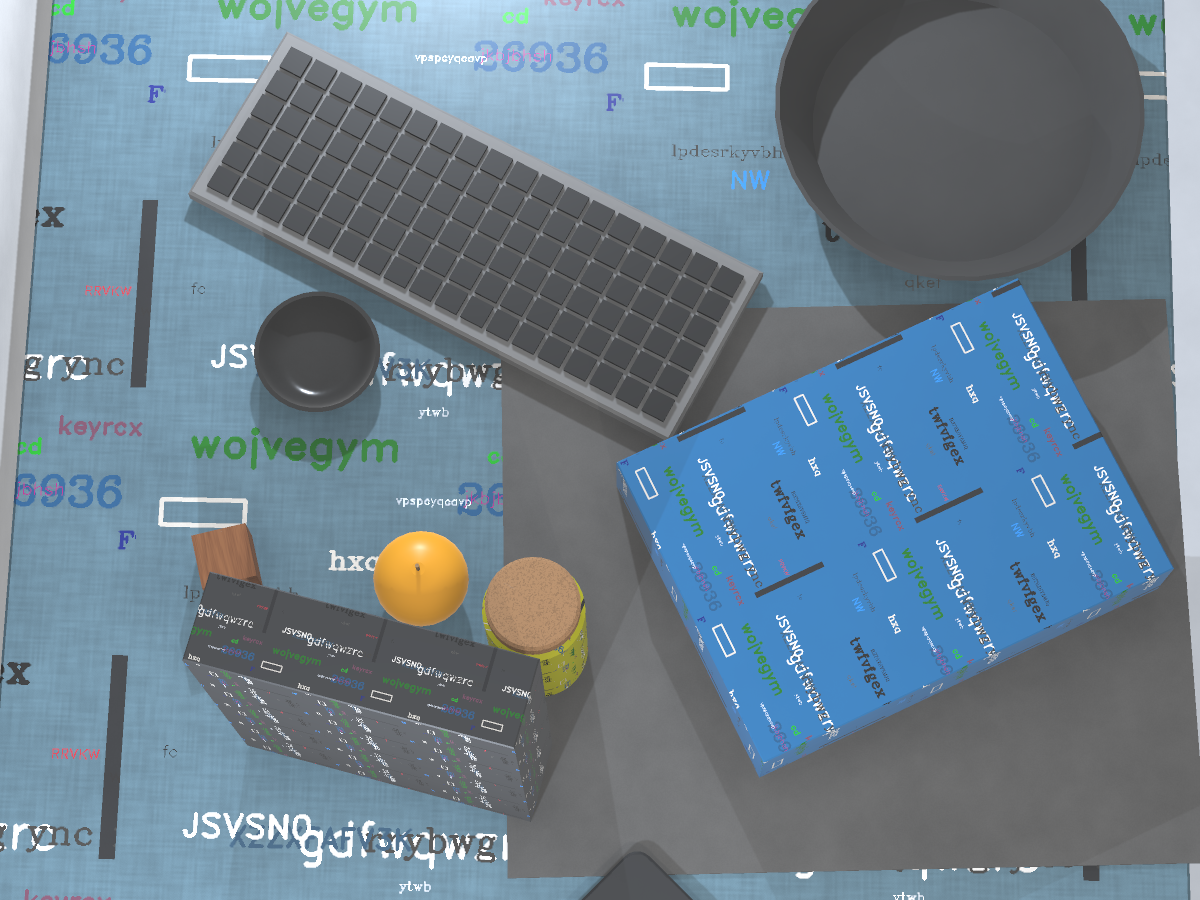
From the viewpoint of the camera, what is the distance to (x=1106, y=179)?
6.259 feet

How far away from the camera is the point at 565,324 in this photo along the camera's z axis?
1893 mm

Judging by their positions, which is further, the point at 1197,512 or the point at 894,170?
the point at 1197,512

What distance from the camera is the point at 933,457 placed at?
182.4cm

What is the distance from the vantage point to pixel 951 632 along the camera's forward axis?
1.795 metres

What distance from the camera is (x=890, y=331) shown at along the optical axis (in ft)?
6.260

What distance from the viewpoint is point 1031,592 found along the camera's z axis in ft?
5.908

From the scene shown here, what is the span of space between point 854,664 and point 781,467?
5.18 inches

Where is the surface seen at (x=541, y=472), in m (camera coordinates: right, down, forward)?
(-0.038, 0.014, 1.885)

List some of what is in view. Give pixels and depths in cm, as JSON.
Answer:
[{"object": "bowl", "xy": [317, 351], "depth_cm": 190.5}, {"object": "box", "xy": [373, 695], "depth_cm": 156.3}]

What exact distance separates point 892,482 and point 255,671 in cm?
45.5

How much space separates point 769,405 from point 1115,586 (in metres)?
0.241

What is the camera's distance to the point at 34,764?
184.0cm

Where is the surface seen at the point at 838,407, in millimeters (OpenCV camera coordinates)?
(149, -27, 1833)

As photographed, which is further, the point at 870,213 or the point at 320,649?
the point at 870,213

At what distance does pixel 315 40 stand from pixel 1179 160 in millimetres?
1098

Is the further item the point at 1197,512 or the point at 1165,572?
the point at 1197,512

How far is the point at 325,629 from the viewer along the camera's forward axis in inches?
61.90
